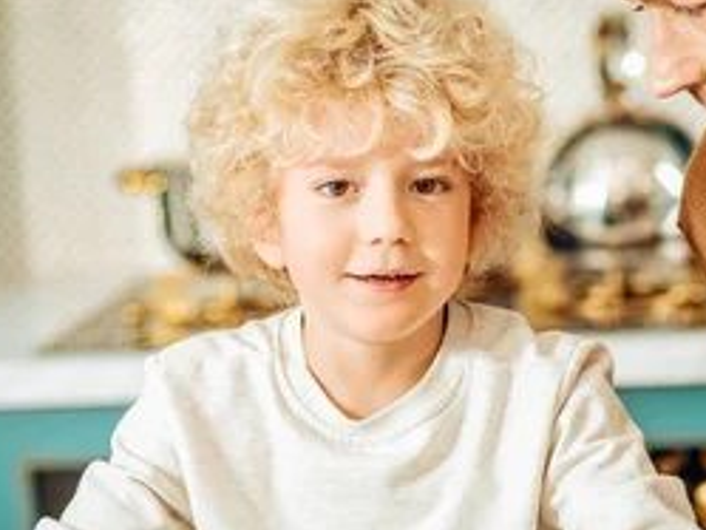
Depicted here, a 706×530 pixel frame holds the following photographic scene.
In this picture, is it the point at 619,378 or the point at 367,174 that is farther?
the point at 619,378

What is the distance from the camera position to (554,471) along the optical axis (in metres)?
1.72

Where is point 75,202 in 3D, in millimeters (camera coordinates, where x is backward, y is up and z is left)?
(-3351, 92, 409)

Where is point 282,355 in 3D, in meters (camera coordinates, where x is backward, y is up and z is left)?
(-1.83, -0.07, 0.06)

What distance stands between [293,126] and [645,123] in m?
1.25

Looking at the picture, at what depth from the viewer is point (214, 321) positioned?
2.83 meters

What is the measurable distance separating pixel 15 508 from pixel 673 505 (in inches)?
49.7

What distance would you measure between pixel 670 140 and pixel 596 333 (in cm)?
37

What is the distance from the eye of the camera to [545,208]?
2930 mm

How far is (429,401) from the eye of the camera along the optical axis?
1.78m

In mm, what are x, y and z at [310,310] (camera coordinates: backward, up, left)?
(-1794, -36, 34)

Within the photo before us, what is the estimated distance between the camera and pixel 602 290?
2.79m

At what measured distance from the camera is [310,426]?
1788 mm

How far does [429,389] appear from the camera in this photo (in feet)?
5.85

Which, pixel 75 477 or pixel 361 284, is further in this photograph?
pixel 75 477

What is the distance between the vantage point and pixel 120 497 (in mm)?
1750

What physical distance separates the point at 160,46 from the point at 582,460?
1713mm

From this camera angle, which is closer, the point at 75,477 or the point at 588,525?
the point at 588,525

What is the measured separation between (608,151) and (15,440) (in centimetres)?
83

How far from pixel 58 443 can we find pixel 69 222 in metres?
0.70

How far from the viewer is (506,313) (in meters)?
1.86
